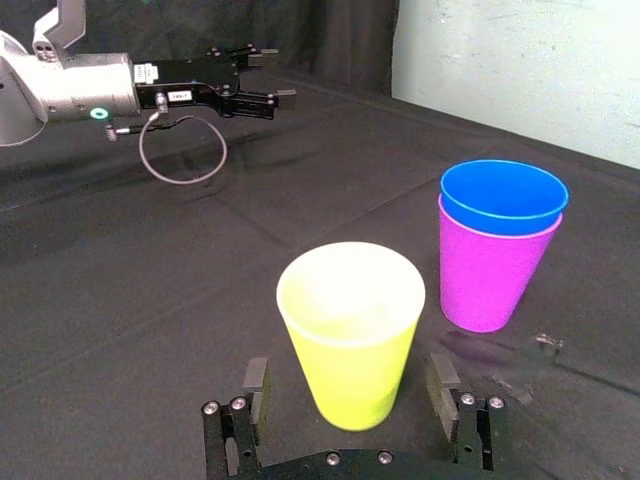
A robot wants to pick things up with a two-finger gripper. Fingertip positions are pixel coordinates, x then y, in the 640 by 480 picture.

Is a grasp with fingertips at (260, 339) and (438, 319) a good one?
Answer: Yes

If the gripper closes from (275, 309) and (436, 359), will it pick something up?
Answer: Yes

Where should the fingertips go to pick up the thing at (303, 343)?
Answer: [[261, 333], [441, 329]]

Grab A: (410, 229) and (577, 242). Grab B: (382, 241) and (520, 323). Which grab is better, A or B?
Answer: A

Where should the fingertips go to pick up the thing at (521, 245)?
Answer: [[417, 217], [574, 247]]

